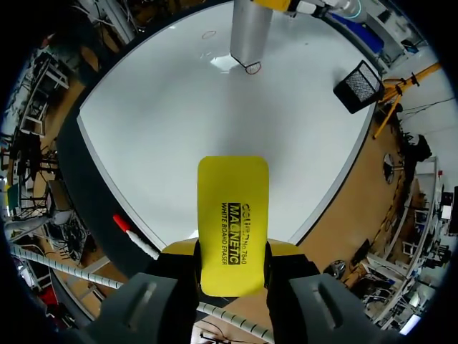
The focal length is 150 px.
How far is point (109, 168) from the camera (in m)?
0.218
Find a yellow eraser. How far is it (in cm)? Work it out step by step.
Pixel: (232, 183)
Endpoints: (198, 226), (267, 226)
Apparent size = 267 - 198 = 69 px
True size: about 4.5 cm
Depth = focal length * true size / apparent size = 150 * 4.5 / 69 = 9.8 cm
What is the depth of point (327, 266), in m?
0.232
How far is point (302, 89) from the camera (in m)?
0.239
